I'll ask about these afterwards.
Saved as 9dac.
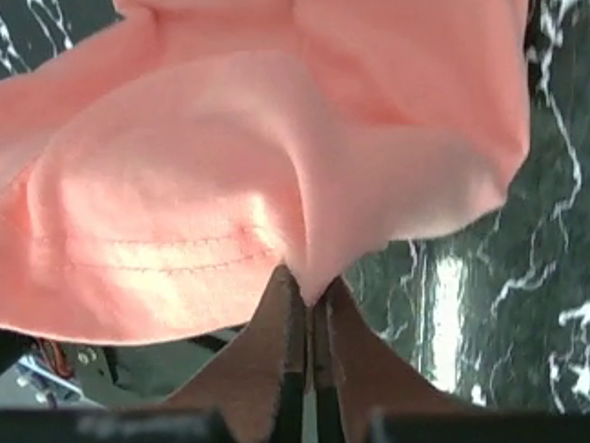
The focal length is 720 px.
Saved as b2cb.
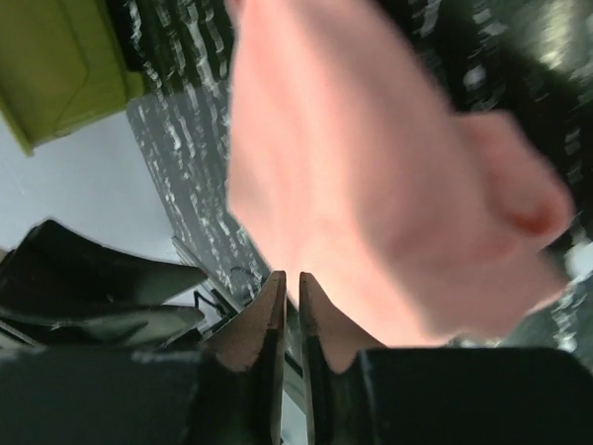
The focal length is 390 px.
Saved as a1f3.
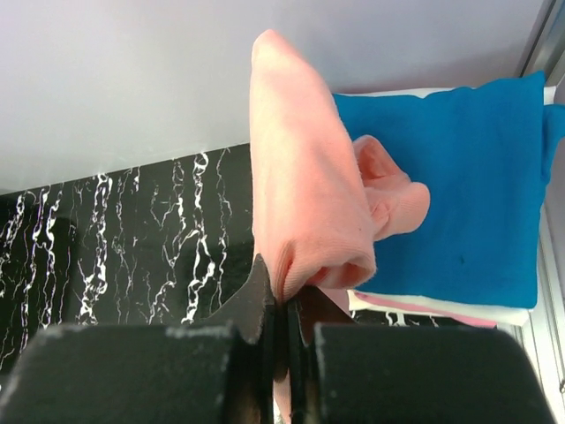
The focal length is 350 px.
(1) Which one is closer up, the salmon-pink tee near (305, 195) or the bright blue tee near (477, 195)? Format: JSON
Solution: {"value": "salmon-pink tee"}
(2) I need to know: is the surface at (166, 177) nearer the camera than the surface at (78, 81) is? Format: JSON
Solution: {"value": false}
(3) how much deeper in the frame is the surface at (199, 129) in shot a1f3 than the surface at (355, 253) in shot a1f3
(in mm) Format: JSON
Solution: {"value_mm": 363}
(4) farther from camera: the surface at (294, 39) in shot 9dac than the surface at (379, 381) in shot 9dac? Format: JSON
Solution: {"value": true}
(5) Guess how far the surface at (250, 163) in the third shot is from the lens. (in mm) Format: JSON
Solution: {"value_mm": 511}
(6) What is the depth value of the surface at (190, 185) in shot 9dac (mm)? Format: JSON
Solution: {"value_mm": 152}
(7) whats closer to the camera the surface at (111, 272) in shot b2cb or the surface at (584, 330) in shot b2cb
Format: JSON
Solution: {"value": "surface at (584, 330) in shot b2cb"}
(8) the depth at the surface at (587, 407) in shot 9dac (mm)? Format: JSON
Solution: {"value_mm": 318}
